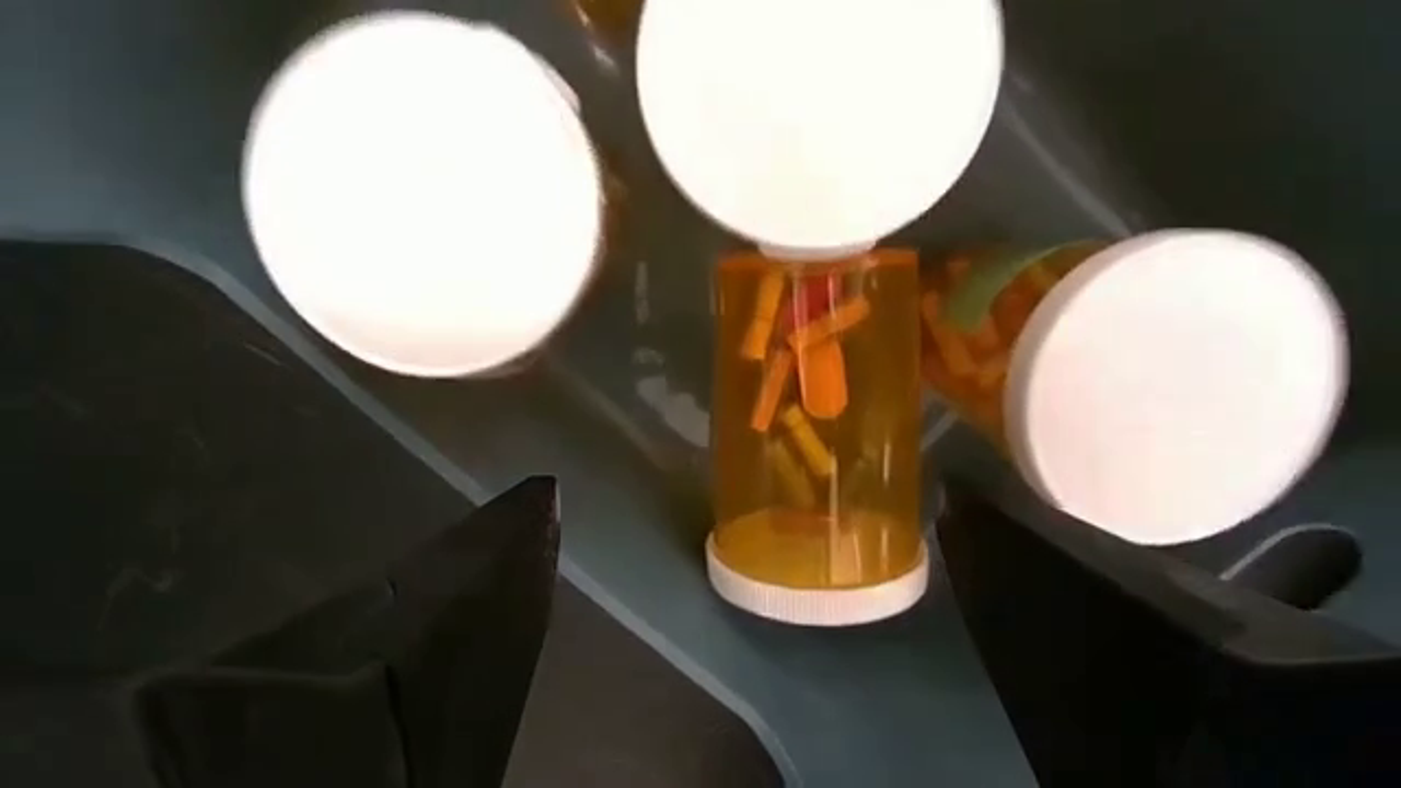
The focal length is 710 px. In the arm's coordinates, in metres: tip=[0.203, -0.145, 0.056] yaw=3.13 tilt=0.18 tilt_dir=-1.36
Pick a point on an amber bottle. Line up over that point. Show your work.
Amber bottle: pixel (815, 416)
Where the gripper would land: (756, 454)
Gap right in the image ≈ 0.011 m
Gap up in the image ≈ 0.008 m
Image right, in the arm's axes = (cos(yaw), sin(yaw)) = (cos(3.13), sin(3.13)) = (-1.000, 0.012)
Image up, in the arm's axes = (-sin(yaw), cos(yaw)) = (-0.012, -1.000)
Move = gap right * image right + gap up * image up = 0.011 * (-1.000, 0.012) + 0.008 * (-0.012, -1.000) = (-0.011, -0.008) m
Target = tip + move = (0.203, -0.145) + (-0.011, -0.008) = (0.192, -0.153) m
Distance to move = sqrt((-0.011)^2 + (-0.008)^2) = 0.014 m
Lined up before moving (within 0.02 m)? 0.014 < 0.02, so yes
